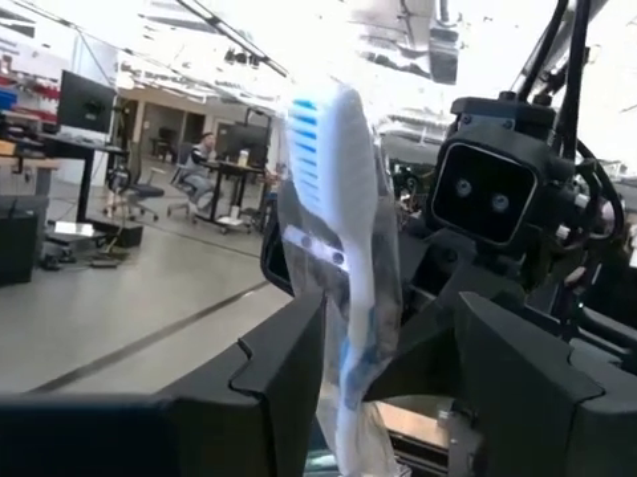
The distance between the lens and the point at (16, 319) is 2.72 m.
The distance from the camera to the point at (166, 170) is 5.87 m.
The scene depth at the point at (441, 227) is 0.21 m.
Seen from the camera, the point at (23, 210) lies at a depth of 3.26 m.
The distance between the camera and the point at (209, 130) comes out to 5.88 m.
Out of the point at (347, 21) and the point at (244, 80), the one further from the camera is the point at (244, 80).
The point at (209, 130) and the point at (166, 170) are 0.77 m apart.
The actual distance between the point at (347, 21) and the point at (23, 210) is close to 3.74 m.
